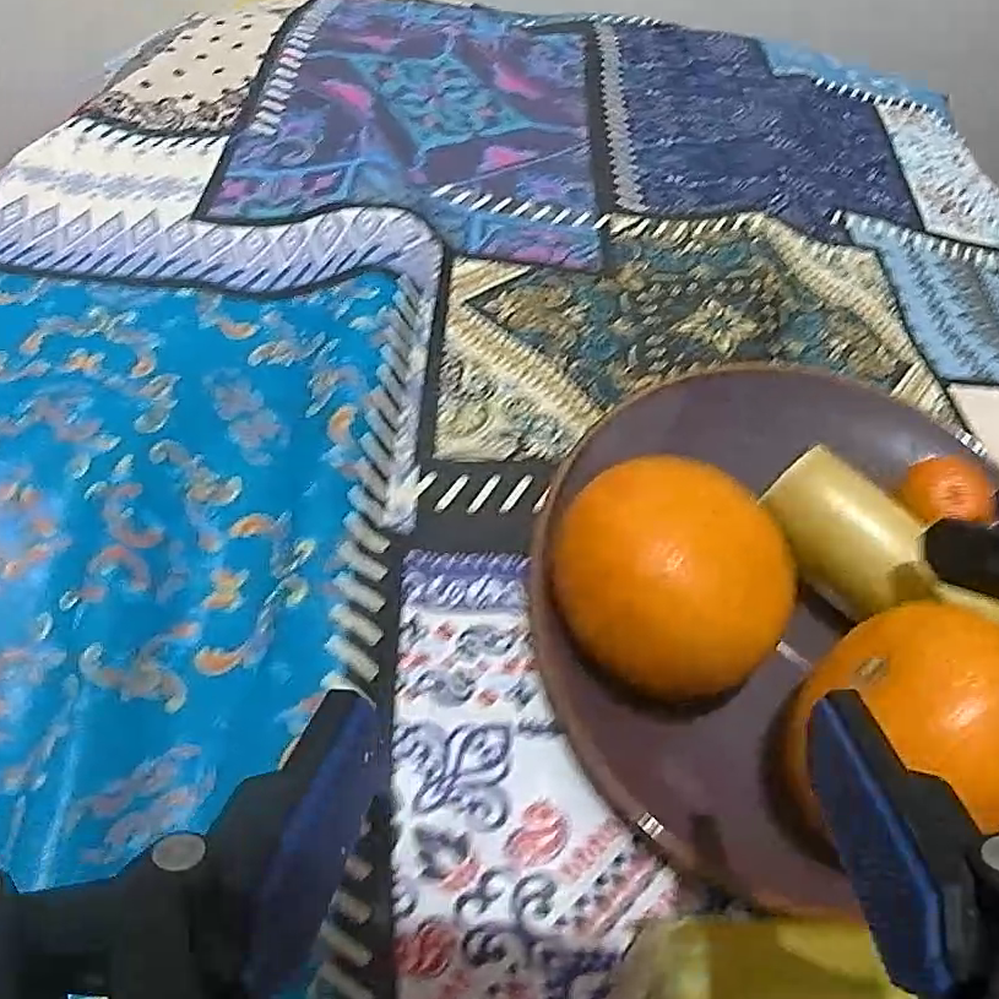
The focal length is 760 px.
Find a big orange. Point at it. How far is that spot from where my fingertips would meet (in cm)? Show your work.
Where the fingertips would meet: pixel (596, 703), depth ~ 13.1 cm
Big orange: pixel (672, 576), depth ~ 17.2 cm
Ahead = object depth - fingertip depth = 17.2 - 13.1 = 4.1 cm
Right of the fingertips ~ 1.7 cm
Down from the fingertips ~ -1.9 cm
Total distance = sqrt(ahead**2 + right**2 + down**2) = sqrt(4.1**2 + 1.7**2 + (-1.9)**2) = 4.8 cm
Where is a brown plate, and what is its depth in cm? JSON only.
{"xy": [693, 781], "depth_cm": 18.3}
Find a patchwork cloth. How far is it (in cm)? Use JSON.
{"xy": [175, 428], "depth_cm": 21.2}
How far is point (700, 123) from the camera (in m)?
0.429
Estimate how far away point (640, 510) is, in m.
0.178
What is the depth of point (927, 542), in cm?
18.6
